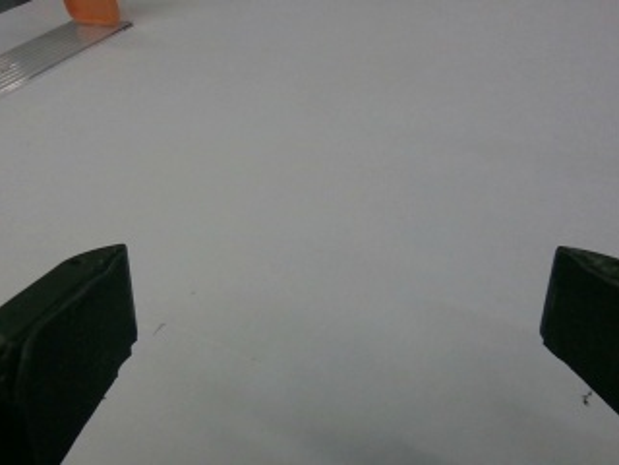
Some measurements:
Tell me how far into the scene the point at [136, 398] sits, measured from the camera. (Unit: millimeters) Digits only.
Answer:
143
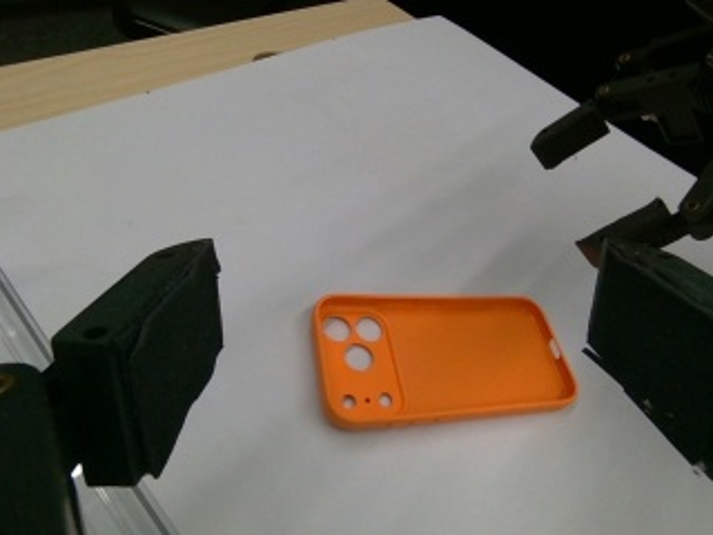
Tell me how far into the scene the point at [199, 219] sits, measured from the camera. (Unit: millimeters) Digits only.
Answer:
306
